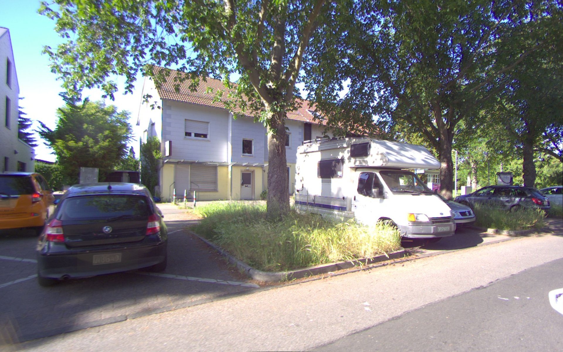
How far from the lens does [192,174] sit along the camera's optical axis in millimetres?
20489

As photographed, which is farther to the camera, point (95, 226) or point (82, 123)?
point (82, 123)

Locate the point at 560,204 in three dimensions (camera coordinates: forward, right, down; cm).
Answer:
(1475, 1414, 129)

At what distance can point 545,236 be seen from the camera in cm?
866

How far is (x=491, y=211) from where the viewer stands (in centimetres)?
1030

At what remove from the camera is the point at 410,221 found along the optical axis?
6654 millimetres

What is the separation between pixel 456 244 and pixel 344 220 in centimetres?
294

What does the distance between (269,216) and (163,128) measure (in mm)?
14601

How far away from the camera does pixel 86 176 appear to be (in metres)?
17.0

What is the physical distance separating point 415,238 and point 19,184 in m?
10.4

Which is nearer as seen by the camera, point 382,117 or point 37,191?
point 37,191

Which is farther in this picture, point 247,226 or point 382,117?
point 382,117

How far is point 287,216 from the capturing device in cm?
749

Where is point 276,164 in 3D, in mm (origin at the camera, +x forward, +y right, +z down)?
(7783, -190, -360)

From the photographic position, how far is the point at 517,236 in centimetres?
879

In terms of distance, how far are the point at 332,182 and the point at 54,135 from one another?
16496 mm

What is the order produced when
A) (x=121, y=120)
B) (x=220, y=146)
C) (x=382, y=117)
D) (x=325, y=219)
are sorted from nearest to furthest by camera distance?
(x=325, y=219) < (x=382, y=117) < (x=220, y=146) < (x=121, y=120)

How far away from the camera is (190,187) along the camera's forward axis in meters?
20.4

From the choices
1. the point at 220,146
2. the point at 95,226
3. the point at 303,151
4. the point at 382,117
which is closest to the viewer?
the point at 95,226

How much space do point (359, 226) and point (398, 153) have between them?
7.33 ft

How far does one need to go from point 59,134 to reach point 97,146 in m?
2.12

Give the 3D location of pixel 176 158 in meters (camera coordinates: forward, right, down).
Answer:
(19.66, -7.27, -1.30)

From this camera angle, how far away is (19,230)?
7776 mm
